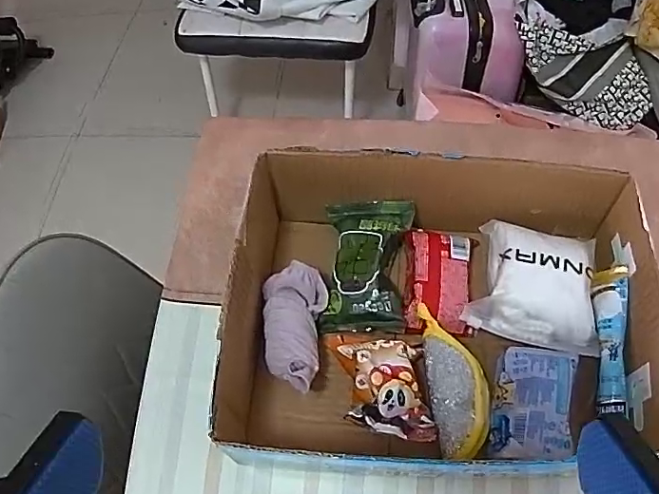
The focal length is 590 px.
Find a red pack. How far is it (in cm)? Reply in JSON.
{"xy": [436, 257], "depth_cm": 50.9}
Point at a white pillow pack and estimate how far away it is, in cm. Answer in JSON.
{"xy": [541, 275], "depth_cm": 46.5}
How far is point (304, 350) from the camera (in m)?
0.458
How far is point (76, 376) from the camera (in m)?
0.470
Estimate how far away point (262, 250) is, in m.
0.508
